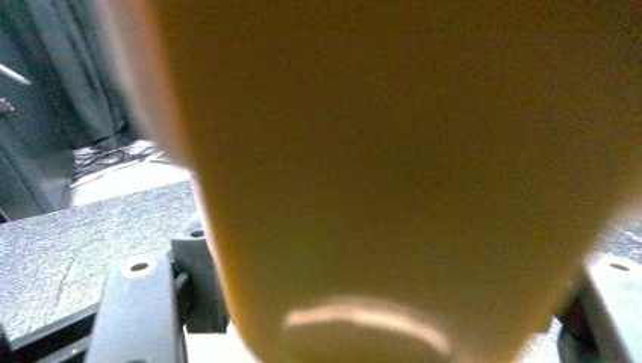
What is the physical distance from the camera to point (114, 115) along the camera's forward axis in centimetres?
175.4

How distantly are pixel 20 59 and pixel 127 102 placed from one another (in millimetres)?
457

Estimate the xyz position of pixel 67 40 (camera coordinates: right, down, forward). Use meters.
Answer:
(-1.160, -0.649, 1.489)

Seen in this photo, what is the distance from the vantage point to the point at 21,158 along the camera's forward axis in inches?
44.90

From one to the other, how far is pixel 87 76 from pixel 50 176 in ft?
1.857

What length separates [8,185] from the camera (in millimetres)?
1066

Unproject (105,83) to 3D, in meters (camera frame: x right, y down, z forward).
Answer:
(-1.113, -0.505, 1.680)

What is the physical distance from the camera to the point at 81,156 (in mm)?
1697

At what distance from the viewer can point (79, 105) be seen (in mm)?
1610

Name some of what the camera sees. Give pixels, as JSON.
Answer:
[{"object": "cup", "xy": [394, 152]}]

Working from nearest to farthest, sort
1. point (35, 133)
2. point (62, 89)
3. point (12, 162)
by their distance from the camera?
1. point (12, 162)
2. point (35, 133)
3. point (62, 89)

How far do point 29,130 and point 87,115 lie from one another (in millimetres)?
409

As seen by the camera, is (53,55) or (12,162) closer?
(12,162)

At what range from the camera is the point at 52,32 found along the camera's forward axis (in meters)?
1.452

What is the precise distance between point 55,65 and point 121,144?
0.456 meters

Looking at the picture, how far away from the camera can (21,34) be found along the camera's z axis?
4.738 feet

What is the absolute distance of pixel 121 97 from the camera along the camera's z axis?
1764 mm

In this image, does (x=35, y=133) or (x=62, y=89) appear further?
(x=62, y=89)
